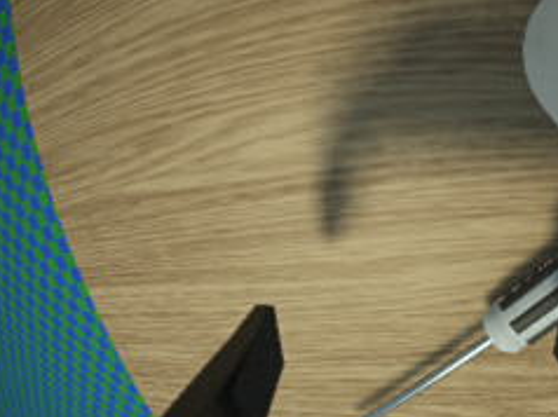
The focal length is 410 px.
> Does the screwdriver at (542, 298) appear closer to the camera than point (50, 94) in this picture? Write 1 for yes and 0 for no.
1
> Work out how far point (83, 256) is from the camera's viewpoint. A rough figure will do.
About 20 cm from the camera.
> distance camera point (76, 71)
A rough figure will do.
It's 16 cm away.
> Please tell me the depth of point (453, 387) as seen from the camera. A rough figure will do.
Its depth is about 16 cm.
